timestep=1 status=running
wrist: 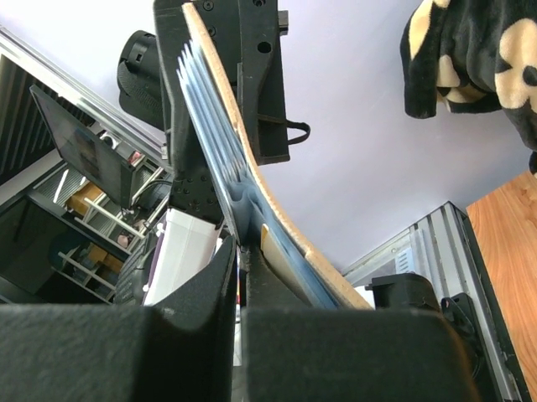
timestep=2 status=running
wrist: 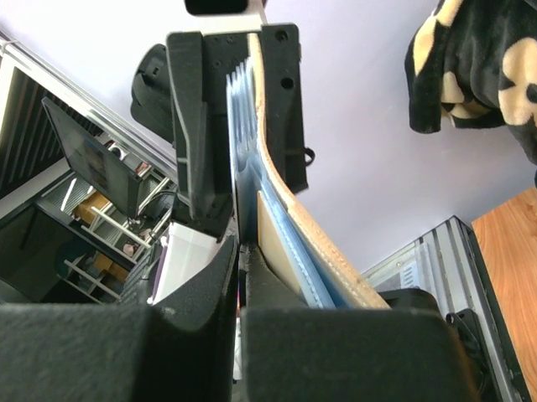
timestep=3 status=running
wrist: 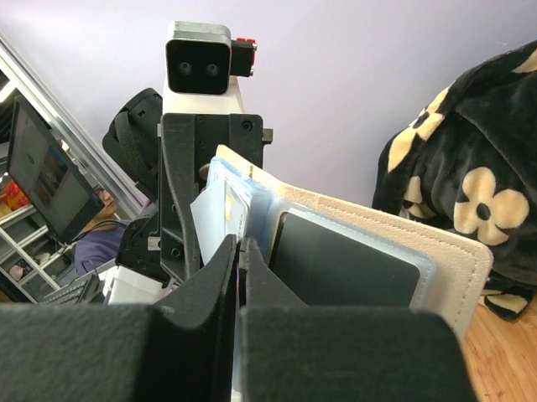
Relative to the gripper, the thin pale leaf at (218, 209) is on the left.
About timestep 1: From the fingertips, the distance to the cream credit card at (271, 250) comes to 0.03 metres.
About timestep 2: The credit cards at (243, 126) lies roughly 0.05 metres from the fingertips.
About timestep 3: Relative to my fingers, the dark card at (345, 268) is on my right.
